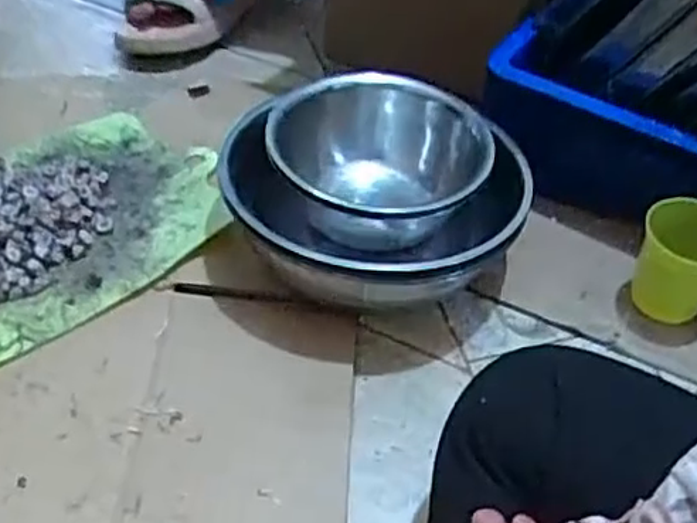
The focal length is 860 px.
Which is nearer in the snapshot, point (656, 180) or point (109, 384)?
point (109, 384)

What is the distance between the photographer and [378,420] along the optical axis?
666mm

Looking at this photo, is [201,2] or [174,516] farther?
[201,2]

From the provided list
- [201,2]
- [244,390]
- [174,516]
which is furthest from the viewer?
[201,2]

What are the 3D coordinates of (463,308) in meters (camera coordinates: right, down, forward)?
(0.101, 0.041, 0.746)

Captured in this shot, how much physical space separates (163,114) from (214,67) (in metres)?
0.091

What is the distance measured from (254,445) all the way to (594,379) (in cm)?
24.9

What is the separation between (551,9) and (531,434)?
45.9 centimetres

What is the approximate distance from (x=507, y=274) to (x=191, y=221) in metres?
0.289

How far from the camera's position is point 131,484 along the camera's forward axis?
2.005 ft

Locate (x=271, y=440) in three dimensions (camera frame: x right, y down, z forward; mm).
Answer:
(-57, 132, 635)

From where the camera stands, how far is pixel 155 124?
955 mm

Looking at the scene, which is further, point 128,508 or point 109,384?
point 109,384

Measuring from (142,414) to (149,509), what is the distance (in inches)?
3.20

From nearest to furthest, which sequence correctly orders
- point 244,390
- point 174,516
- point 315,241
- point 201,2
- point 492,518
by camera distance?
point 492,518 → point 174,516 → point 244,390 → point 315,241 → point 201,2

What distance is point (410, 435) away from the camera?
659 mm

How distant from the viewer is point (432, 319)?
73.6 cm

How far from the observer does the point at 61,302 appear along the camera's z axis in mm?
727

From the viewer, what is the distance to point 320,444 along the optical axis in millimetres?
632

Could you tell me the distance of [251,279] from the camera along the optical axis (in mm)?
745

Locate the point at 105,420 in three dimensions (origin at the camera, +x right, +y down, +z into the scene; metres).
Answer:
(-0.184, 0.120, 0.651)

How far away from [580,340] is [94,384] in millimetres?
402

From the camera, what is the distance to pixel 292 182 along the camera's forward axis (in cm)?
71.1
